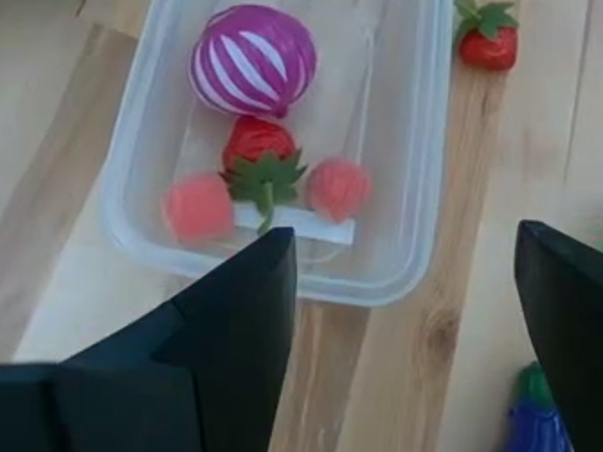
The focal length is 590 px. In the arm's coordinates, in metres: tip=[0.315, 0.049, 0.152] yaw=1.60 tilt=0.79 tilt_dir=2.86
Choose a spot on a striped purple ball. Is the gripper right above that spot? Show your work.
Striped purple ball: pixel (254, 53)
Spot straight below the gripper: (268, 330)
Error right in the picture: about -0.020 m
Error up in the picture: about 0.099 m
Picture right, in the arm's axes = (cos(yaw), sin(yaw)) = (cos(1.60), sin(1.60)) = (-0.029, 1.000)
Picture up, in the arm's axes = (-sin(yaw), cos(yaw)) = (-1.000, -0.029)
Move = error right * picture right + error up * picture up = -0.020 * (-0.029, 1.000) + 0.099 * (-1.000, -0.029) = (-0.098, -0.023) m
Goal = tip + move = (0.315, 0.049) + (-0.098, -0.023) = (0.217, 0.026) m
Distance to move = sqrt((-0.098)^2 + (-0.023)^2) = 0.101 m
Lined up (within 0.02 m)? 0.101 >= 0.02, so no
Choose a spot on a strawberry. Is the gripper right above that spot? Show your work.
Strawberry: pixel (485, 31)
Spot straight below the gripper: (268, 330)
Error right in the picture: about 0.097 m
Error up in the picture: about 0.144 m
Picture right, in the arm's axes = (cos(yaw), sin(yaw)) = (cos(1.60), sin(1.60)) = (-0.029, 1.000)
Picture up, in the arm's axes = (-sin(yaw), cos(yaw)) = (-1.000, -0.029)
Move = error right * picture right + error up * picture up = 0.097 * (-0.029, 1.000) + 0.144 * (-1.000, -0.029) = (-0.147, 0.093) m
Goal = tip + move = (0.315, 0.049) + (-0.147, 0.093) = (0.168, 0.142) m
Distance to move = sqrt((-0.147)^2 + 0.093^2) = 0.174 m
Lined up (within 0.02 m)? 0.174 >= 0.02, so no
